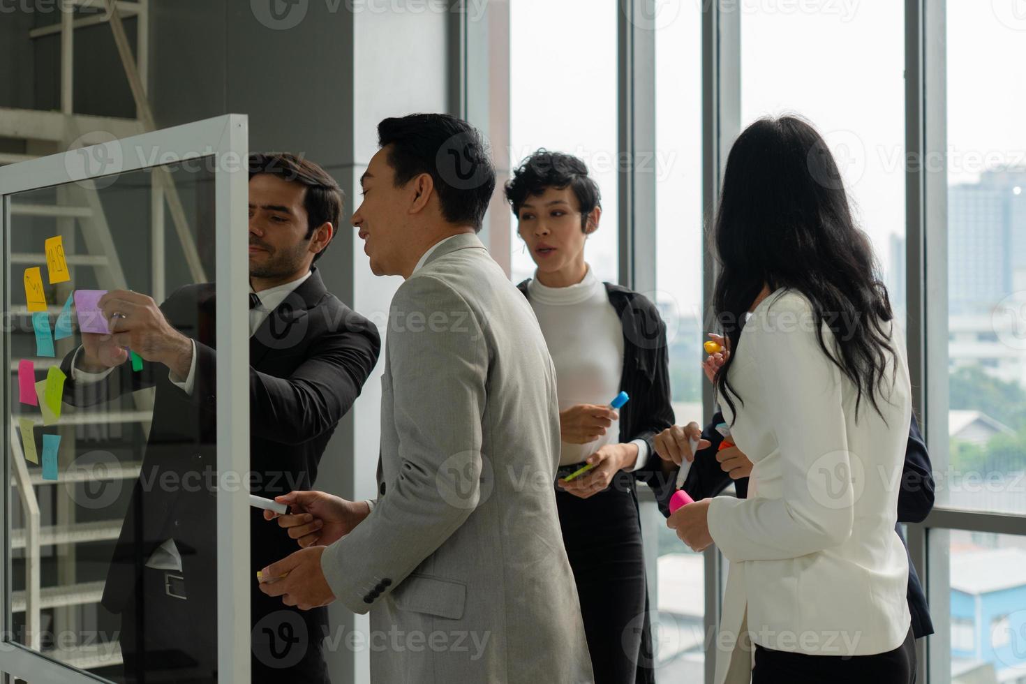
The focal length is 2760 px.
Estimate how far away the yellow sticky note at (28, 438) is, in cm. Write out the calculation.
Edges: (25, 418), (31, 462)
True size ≈ 7.9 cm
Apparent size = √((31 − 25)² + (462 − 418)²) = 44 px
Distance = focal length × true size / apparent size = 2760 × 7.9 / 44 = 495.5 cm
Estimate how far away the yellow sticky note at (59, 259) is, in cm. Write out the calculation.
Edges: (51, 237), (60, 283)
True size ≈ 8.0 cm
Apparent size = √((60 − 51)² + (283 − 237)²) = 47 px
Distance = focal length × true size / apparent size = 2760 × 8.0 / 47 = 469.8 cm
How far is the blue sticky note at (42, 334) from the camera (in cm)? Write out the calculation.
Edges: (39, 311), (46, 357)
True size ≈ 7.9 cm
Apparent size = √((46 − 39)² + (357 − 311)²) = 47 px
Distance = focal length × true size / apparent size = 2760 × 7.9 / 47 = 463.9 cm
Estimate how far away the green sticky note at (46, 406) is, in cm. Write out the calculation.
Edges: (43, 380), (52, 424)
True size ≈ 7.8 cm
Apparent size = √((52 − 43)² + (424 − 380)²) = 45 px
Distance = focal length × true size / apparent size = 2760 × 7.8 / 45 = 478.4 cm
